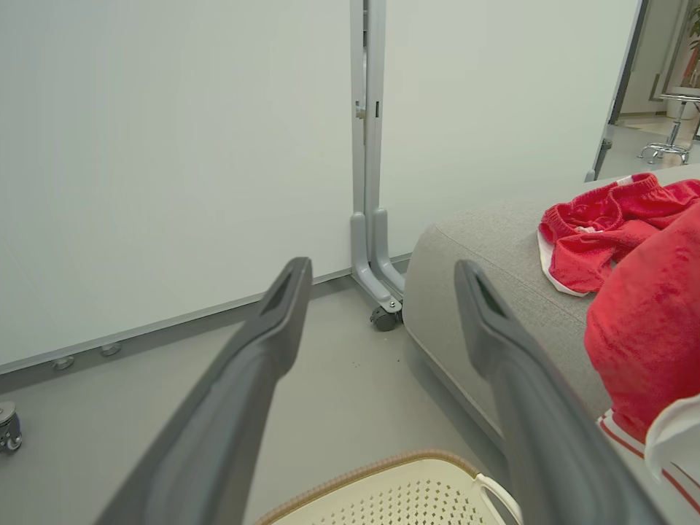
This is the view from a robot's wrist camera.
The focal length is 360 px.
Let me know the depth of the seat at x=488, y=248. [mm] Tell me briefly.
Answer:
Looks like 512 mm.
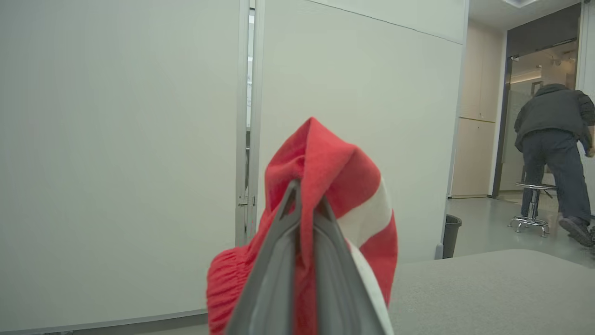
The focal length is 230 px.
Let me know the depth of the spot at pixel x=75, y=214. [mm] Tell me briefly.
Answer:
Looks like 695 mm.
